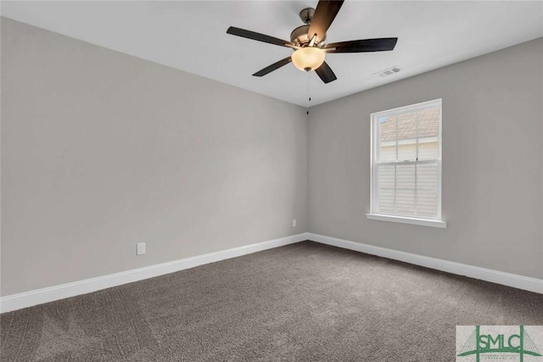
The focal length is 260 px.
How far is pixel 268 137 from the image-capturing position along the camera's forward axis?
4242 mm

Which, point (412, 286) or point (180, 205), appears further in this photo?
point (180, 205)

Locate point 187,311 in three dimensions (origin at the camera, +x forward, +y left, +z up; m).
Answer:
(2.22, 0.72, -1.12)

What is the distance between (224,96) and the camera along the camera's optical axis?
3.67 meters

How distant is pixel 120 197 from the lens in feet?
9.19

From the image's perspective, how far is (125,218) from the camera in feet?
9.27

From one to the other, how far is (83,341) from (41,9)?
8.57 ft

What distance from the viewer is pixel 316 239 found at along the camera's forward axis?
4.69 meters

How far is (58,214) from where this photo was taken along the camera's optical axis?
2443mm

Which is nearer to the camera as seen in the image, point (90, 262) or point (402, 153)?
point (90, 262)

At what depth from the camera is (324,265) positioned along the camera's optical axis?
11.1ft

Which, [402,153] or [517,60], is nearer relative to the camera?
[517,60]

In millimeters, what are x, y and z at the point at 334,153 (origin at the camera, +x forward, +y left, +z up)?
(4398, -1075, 476)

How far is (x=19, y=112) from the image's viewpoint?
2260 mm

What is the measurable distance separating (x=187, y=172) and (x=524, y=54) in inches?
152

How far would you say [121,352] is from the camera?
169 cm

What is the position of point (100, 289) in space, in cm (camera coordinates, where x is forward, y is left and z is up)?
(264, 174, -111)

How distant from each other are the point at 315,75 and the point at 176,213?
2.49m

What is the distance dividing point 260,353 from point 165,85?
2.96 meters

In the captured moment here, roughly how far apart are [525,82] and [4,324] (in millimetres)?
5100

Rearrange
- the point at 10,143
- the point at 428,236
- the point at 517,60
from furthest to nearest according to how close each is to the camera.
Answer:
the point at 428,236 → the point at 517,60 → the point at 10,143

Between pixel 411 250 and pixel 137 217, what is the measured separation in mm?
3465

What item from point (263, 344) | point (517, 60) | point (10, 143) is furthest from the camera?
point (517, 60)
